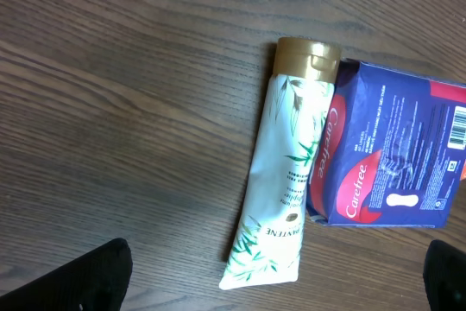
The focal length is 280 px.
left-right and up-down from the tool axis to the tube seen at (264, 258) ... 0.7 cm left and 10.5 cm down.
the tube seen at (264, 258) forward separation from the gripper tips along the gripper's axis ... 9.9 cm.
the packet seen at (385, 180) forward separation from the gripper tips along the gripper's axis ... 11.0 cm.
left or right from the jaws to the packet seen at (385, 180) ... Right.
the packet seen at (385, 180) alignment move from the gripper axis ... 8.4 cm right and 3.6 cm down.
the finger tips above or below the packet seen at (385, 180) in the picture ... Below.
